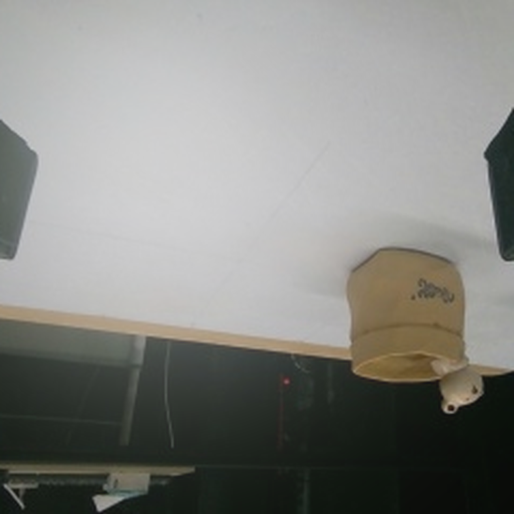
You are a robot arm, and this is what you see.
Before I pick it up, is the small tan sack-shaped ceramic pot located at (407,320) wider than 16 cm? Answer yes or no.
no
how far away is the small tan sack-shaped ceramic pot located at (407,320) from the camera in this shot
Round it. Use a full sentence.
The distance from the camera to the small tan sack-shaped ceramic pot located at (407,320) is 30 cm.
